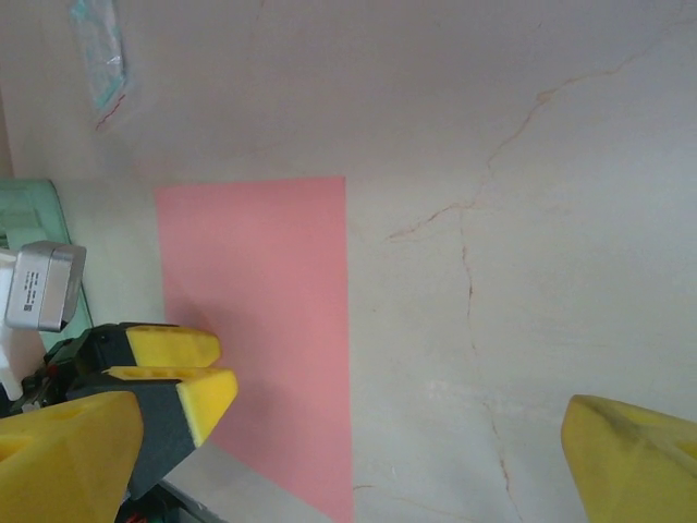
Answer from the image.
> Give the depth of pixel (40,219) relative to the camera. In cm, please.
45.6 centimeters.
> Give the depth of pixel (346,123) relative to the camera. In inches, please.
8.0 inches.
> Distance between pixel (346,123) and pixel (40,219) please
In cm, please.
41.5 centimeters.
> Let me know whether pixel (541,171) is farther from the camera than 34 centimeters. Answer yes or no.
No.
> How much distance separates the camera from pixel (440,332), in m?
0.186 meters.
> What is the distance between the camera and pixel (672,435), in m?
0.072 meters.
